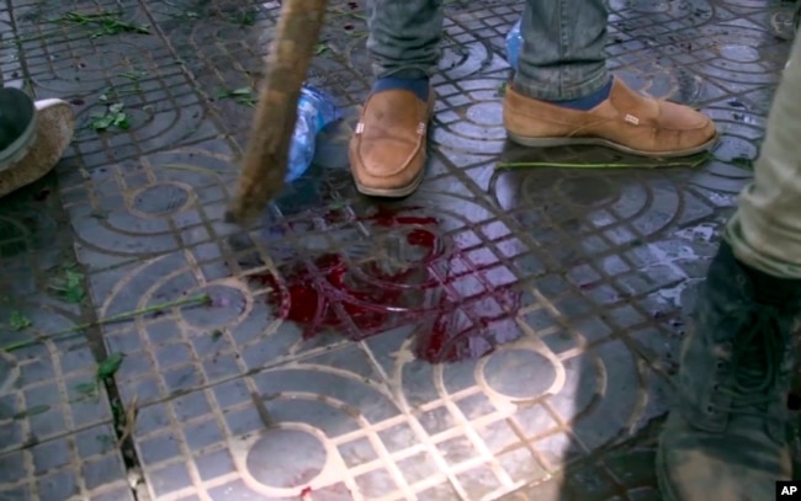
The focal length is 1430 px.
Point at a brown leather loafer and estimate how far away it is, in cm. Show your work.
Pixel: (611, 123)
Endpoints: (505, 118), (715, 131)
Span in pixels = sqrt((715 - 505)**2 + (131 - 118)**2) = 210 px
Actual span ~ 28.0 cm
Depth = focal length * actual span / span in pixels = 1430 * 28.0 / 210 = 190.7 cm
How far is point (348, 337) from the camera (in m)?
1.623
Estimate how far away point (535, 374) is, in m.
1.575
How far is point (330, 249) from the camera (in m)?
1.755
